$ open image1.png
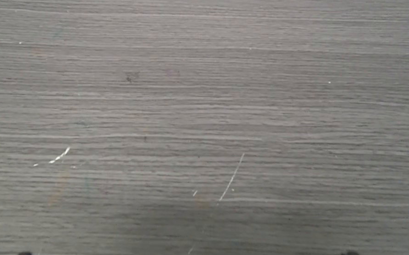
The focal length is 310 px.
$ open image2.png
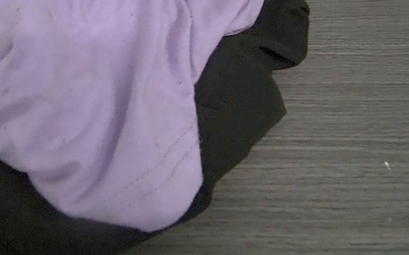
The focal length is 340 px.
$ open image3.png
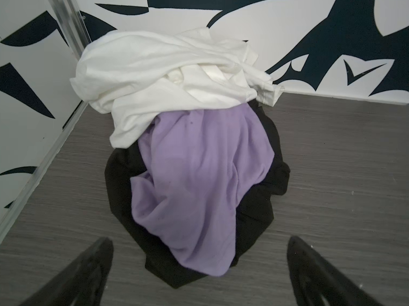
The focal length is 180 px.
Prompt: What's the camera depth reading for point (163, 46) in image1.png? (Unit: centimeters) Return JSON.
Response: {"result_cm": 20.7}

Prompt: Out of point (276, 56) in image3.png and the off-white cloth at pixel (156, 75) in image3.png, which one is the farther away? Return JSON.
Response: {"result": "point (276, 56) in image3.png"}

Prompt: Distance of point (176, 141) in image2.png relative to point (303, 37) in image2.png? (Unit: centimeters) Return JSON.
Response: {"result_cm": 12.2}

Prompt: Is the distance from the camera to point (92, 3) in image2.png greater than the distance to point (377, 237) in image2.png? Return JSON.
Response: {"result": false}

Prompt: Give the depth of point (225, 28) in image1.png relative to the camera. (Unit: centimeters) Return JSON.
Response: {"result_cm": 21.9}

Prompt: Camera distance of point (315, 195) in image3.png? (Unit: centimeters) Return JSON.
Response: {"result_cm": 28.1}

